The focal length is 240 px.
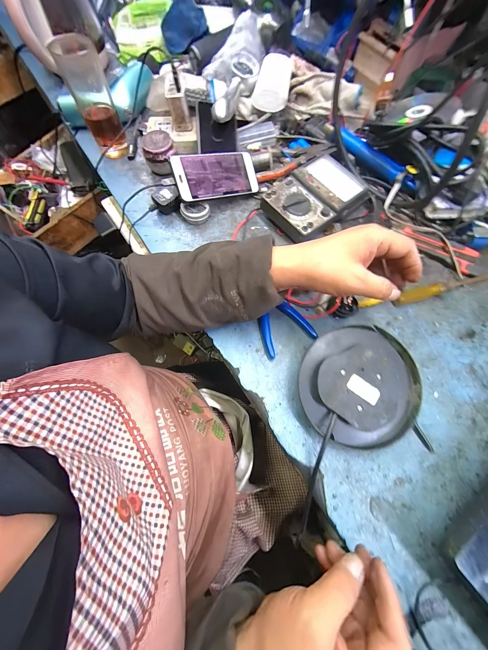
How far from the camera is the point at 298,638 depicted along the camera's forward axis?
183 mm

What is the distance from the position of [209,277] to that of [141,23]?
2.302ft

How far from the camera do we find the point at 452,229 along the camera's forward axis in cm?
42.1

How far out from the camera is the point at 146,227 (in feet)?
1.45

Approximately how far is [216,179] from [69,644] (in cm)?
52.3

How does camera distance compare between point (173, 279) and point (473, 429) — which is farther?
point (473, 429)

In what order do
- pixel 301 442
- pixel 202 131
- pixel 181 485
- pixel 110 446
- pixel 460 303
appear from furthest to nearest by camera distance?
pixel 202 131 → pixel 460 303 → pixel 301 442 → pixel 181 485 → pixel 110 446

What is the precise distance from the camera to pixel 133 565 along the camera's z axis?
0.16 metres

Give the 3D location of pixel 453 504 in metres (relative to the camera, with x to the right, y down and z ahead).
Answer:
(0.255, 0.219, 0.293)

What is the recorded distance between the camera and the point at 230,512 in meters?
0.36

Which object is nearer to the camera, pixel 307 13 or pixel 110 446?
pixel 110 446

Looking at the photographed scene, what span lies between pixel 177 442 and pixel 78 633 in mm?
175

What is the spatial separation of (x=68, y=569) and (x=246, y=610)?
0.611ft

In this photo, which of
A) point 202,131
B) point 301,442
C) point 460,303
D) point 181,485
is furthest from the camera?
point 202,131

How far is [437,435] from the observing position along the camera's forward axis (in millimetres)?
322

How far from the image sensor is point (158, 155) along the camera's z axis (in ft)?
1.45

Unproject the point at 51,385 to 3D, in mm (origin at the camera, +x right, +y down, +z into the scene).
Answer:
(-146, 46, 182)

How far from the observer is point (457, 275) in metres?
0.42

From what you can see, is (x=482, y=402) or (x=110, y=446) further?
(x=482, y=402)

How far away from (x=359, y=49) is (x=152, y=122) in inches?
18.94

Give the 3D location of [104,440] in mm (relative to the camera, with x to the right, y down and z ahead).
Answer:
(-120, 99, 207)

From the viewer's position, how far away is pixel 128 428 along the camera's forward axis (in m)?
0.23

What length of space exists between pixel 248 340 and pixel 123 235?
0.33 meters
